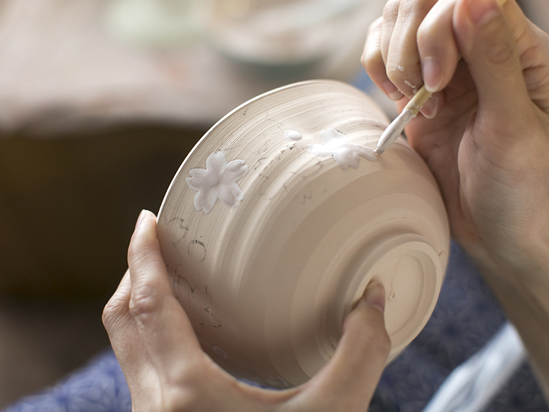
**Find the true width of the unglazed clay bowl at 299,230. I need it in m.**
0.122

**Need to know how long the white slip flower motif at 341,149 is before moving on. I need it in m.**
0.029

